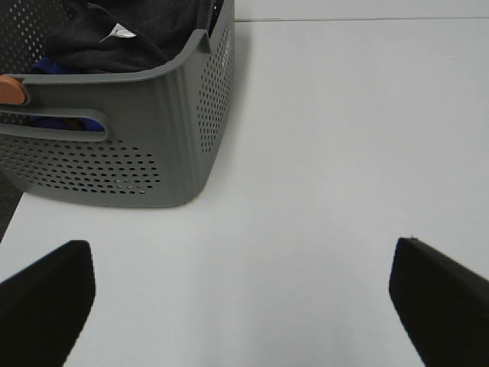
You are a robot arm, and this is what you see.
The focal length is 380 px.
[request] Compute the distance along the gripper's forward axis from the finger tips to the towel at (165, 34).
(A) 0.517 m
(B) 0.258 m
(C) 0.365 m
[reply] C
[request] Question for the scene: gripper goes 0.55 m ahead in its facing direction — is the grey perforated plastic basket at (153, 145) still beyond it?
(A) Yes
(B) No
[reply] B
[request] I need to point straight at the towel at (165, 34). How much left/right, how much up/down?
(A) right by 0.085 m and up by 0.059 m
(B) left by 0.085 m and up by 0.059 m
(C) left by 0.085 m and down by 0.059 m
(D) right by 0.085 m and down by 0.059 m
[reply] B
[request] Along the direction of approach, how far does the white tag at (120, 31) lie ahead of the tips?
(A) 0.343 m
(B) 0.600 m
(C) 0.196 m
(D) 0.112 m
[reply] A
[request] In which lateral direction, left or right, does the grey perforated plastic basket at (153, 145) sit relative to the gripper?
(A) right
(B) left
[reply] B
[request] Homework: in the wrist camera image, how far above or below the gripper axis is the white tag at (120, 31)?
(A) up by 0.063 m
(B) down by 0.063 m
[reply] A
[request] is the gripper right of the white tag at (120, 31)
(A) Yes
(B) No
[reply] A
